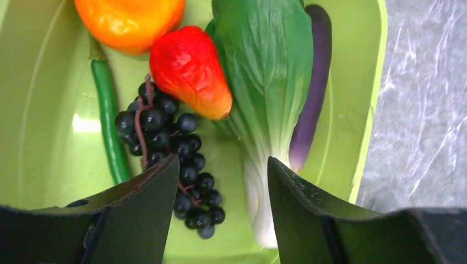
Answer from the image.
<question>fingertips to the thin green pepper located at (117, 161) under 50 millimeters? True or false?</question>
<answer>False.</answer>
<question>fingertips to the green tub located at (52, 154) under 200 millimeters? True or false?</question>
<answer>True.</answer>
